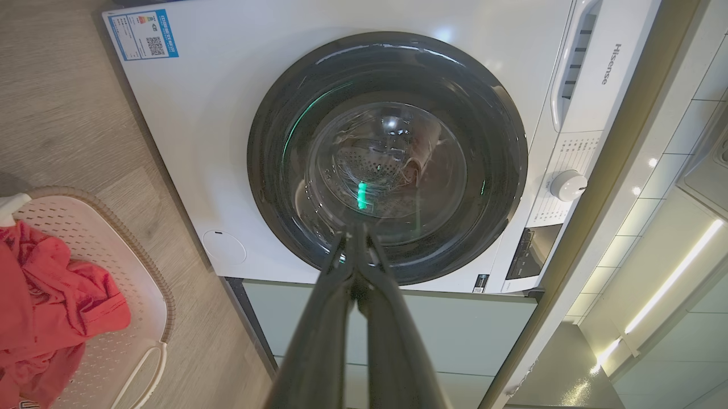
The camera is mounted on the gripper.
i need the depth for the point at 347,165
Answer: 0.53 meters
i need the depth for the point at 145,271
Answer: 0.40 meters
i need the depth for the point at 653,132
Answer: 0.43 meters
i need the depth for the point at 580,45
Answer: 0.38 meters
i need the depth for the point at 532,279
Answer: 0.64 meters
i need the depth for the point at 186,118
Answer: 0.50 meters
